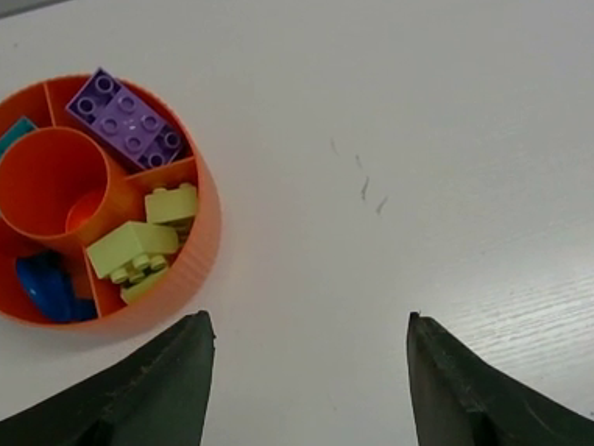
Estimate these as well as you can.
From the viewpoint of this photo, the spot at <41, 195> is 14.6 in away.
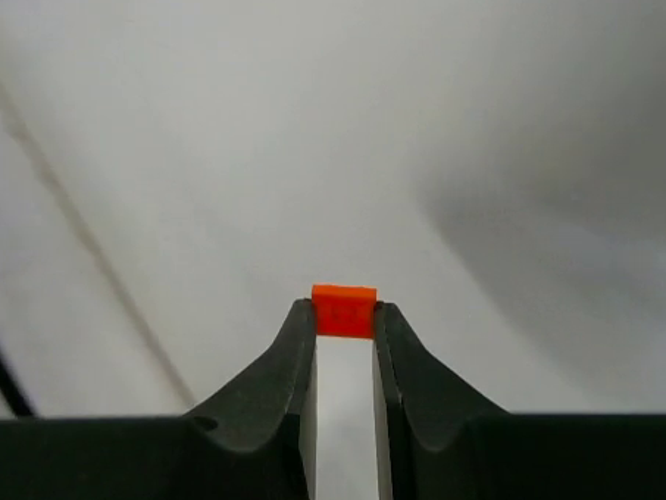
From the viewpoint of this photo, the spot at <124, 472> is 1.3 in away.
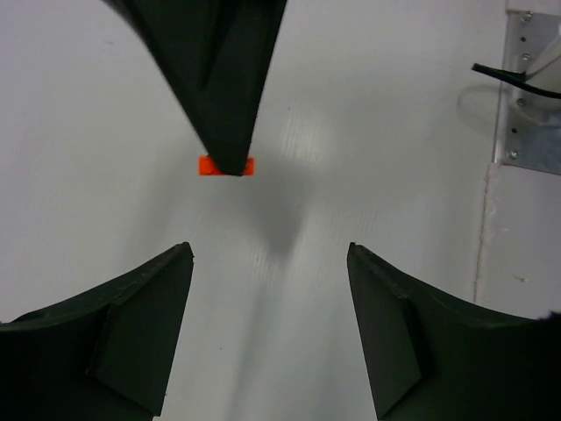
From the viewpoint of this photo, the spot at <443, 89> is 15.9 in away.
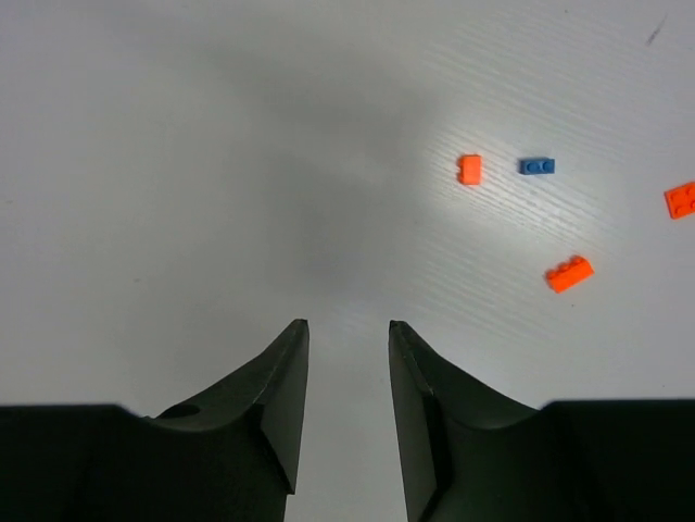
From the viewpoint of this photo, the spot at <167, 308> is 11.4 in away.
